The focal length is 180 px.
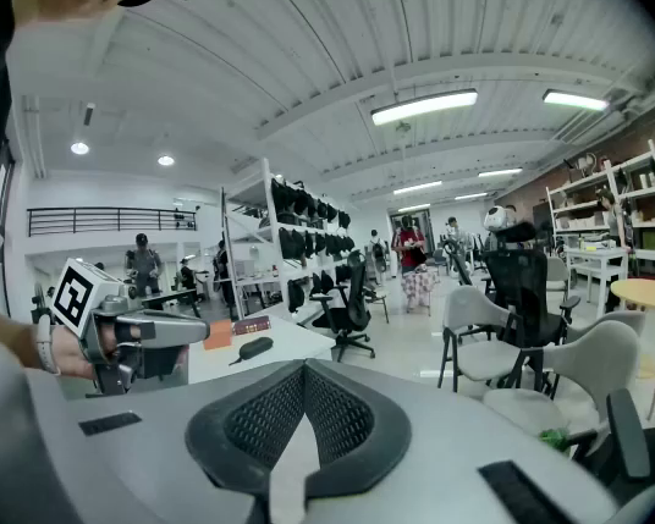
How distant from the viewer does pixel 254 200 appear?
1.874m

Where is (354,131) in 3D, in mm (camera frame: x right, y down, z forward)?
(458, -2023, 2547)

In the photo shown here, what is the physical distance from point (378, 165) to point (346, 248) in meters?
2.002

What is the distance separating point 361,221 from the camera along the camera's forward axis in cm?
559.3

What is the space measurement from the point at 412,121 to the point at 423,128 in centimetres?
34.1

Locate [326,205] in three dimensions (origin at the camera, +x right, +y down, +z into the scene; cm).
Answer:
(-0.2, -70.5, 227.5)

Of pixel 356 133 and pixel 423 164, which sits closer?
pixel 356 133

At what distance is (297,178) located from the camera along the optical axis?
374.5 centimetres

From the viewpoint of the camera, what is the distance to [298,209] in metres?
1.763

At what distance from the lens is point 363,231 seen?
18.333ft

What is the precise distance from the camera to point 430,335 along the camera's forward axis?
209.5 cm

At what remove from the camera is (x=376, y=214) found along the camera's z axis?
17.828ft

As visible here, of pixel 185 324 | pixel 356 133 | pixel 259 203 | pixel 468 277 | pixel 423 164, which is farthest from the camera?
pixel 423 164

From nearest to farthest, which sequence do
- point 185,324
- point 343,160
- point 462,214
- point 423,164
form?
point 185,324, point 343,160, point 423,164, point 462,214

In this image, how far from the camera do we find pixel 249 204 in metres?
1.956

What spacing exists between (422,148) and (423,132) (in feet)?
1.462

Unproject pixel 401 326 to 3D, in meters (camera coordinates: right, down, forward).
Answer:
(1.065, 0.915, 2.496)

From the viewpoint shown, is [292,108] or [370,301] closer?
[292,108]

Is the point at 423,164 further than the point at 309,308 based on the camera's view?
Yes

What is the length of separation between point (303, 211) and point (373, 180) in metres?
3.616

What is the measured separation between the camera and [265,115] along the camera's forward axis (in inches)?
72.53

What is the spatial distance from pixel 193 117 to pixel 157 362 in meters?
2.627

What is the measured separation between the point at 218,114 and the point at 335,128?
5.294 ft
